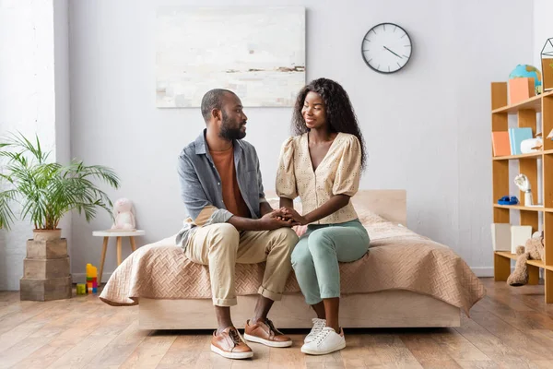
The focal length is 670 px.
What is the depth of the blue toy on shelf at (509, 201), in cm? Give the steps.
Edge pixels: (497, 201), (518, 201)
Physical span ≈ 13.4 cm
Apparent span = 518 − 497 = 21 px
Distance from the camera = focal length × physical span ÷ apparent span = 670 × 13.4 ÷ 21 = 427.5 cm
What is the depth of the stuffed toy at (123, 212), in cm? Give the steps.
Edge pixels: (123, 197), (123, 230)
Physical span ≈ 22.0 cm
Apparent span = 230 − 197 = 33 px
Distance from the camera = focal length × physical span ÷ apparent span = 670 × 22.0 ÷ 33 = 446.7 cm
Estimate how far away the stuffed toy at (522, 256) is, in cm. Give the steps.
Edge pixels: (537, 231), (520, 286)
Physical span ≈ 32.8 cm
Apparent span = √((537 − 520)² + (286 − 231)²) = 58 px
Distance from the camera = focal length × physical span ÷ apparent span = 670 × 32.8 ÷ 58 = 378.9 cm
